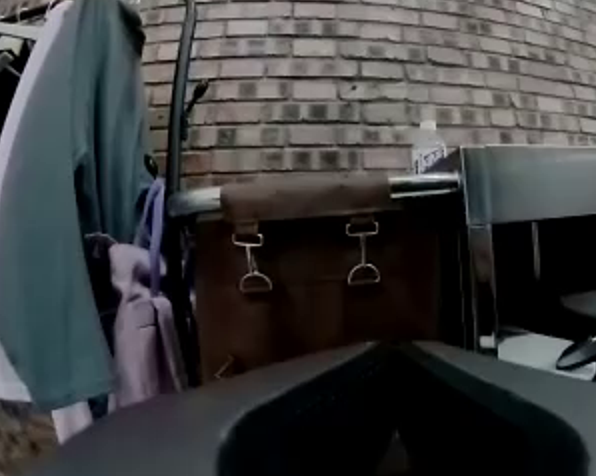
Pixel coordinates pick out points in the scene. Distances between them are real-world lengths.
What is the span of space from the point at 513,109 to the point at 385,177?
28.58 inches

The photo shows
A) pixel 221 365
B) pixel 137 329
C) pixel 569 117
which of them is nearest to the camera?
pixel 221 365

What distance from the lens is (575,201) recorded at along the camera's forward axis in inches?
8.68

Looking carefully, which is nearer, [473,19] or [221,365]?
[221,365]

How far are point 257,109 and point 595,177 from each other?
709mm

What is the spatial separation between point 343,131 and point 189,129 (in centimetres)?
38.3

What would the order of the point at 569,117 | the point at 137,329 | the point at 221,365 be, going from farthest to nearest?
1. the point at 569,117
2. the point at 137,329
3. the point at 221,365

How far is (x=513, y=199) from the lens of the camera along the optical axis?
0.234m

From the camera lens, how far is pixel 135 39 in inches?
20.62

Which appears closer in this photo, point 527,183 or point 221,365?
point 527,183

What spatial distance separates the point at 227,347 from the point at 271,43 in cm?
72.6

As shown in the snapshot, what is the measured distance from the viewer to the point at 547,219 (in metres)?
0.231

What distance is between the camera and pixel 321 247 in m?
0.287

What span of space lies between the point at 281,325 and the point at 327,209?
0.128 meters

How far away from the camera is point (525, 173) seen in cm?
23.0

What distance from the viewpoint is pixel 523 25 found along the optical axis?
2.106ft

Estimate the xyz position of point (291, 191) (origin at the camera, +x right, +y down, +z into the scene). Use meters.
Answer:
(-0.007, -0.041, 0.269)

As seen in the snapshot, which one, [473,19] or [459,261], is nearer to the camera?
[459,261]

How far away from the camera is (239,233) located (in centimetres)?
28.2

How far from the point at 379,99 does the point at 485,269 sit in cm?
59.6

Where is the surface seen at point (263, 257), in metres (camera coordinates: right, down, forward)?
(-0.033, 0.018, 0.297)

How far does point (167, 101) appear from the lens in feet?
2.443

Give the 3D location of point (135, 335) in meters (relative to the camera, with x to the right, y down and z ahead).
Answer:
(-0.219, 0.129, 0.404)
